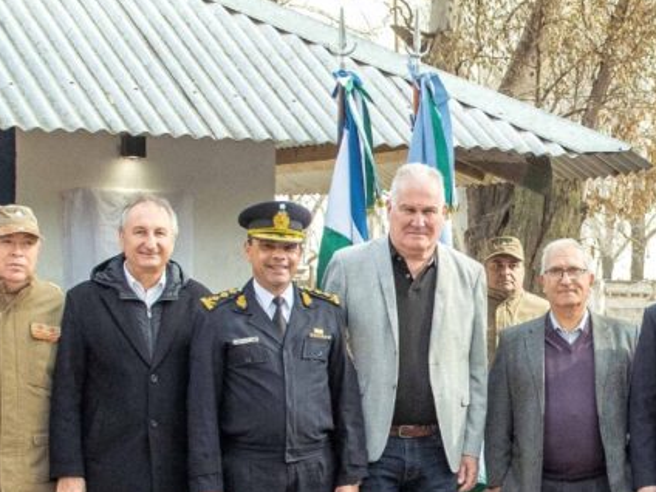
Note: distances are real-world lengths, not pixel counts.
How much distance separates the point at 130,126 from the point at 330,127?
97 centimetres

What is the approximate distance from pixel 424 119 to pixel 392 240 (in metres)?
0.99

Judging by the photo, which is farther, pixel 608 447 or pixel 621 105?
pixel 621 105

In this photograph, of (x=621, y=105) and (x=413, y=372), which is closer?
(x=413, y=372)

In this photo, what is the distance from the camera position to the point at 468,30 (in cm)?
1890

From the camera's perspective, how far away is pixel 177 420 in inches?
264

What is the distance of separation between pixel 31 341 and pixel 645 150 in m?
12.8

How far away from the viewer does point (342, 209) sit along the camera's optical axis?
25.6 ft

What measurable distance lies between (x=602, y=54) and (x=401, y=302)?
12.0 metres

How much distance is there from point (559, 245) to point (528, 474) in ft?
3.01

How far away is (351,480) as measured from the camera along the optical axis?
6.76m

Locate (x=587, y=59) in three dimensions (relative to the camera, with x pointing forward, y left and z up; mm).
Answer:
(18617, -2714, 1957)

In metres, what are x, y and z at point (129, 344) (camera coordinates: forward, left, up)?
(6.68, 0.73, -0.36)

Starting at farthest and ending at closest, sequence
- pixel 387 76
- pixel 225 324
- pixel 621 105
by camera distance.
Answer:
pixel 621 105 → pixel 387 76 → pixel 225 324

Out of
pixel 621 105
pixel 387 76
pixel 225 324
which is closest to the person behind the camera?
pixel 225 324

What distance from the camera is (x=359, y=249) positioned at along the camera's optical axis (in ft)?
23.2

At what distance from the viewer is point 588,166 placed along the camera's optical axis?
952 cm

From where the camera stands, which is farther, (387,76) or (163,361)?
(387,76)

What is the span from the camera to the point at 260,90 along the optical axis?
26.8 feet

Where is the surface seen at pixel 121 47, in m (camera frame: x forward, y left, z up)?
(8.20, 0.92, 0.89)

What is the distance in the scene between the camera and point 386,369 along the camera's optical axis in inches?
271

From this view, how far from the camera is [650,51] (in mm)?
18604

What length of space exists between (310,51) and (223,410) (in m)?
2.61
